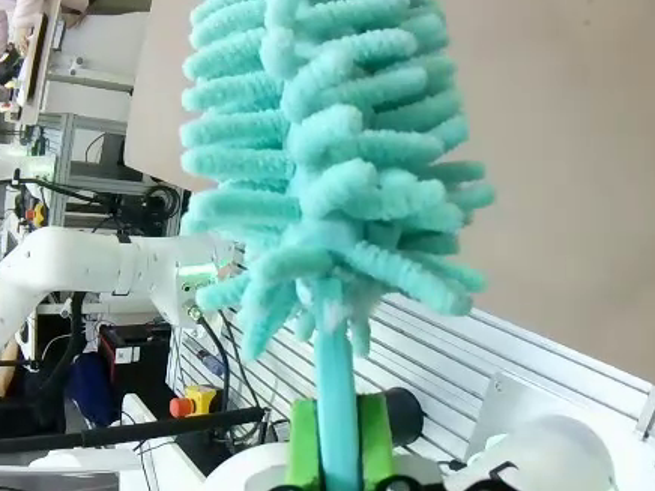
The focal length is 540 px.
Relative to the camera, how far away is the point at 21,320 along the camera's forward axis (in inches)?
33.53

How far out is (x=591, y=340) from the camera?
15.38 inches

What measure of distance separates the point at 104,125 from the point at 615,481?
237.9 centimetres

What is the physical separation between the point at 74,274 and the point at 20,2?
1783 millimetres

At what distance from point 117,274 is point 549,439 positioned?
77.1 centimetres

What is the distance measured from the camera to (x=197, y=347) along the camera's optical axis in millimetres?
1114

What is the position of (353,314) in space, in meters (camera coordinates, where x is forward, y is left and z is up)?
(0.121, -0.006, -0.015)

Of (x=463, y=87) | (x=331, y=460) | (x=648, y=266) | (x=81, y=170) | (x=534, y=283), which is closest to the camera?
(x=331, y=460)

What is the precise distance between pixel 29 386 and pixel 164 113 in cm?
211.8

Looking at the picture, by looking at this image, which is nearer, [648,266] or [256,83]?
[256,83]

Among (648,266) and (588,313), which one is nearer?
(648,266)

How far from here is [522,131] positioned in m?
0.443

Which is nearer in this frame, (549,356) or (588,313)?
(588,313)

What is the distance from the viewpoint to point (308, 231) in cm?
11.3

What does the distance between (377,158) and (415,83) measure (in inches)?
0.79

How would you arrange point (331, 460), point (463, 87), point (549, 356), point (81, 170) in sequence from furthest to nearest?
point (81, 170) > point (549, 356) > point (463, 87) > point (331, 460)

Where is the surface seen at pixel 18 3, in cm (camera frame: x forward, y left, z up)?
(192.3, 133.3, 106.2)

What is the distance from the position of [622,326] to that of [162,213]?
97.96 inches

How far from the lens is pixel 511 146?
1.477 ft

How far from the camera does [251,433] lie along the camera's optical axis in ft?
3.105

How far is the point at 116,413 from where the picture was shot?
223.5cm

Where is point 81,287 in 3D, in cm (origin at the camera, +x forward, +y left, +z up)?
(88.2, 43.1, -7.1)

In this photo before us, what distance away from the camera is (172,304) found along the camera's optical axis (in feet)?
3.394
